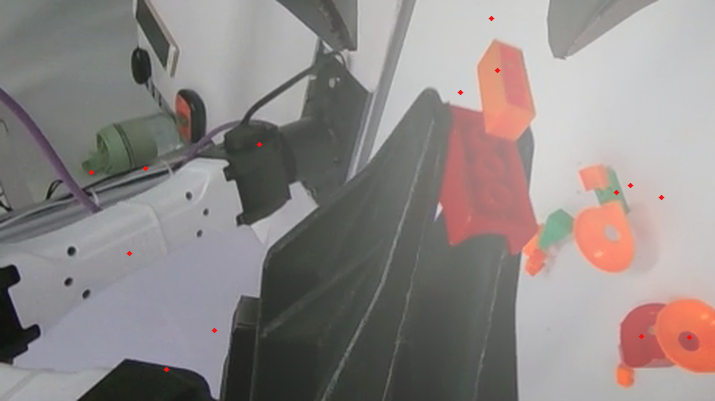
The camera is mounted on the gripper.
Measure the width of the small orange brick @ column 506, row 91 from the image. about 1.1 centimetres
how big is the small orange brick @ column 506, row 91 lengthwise about 2.4 centimetres
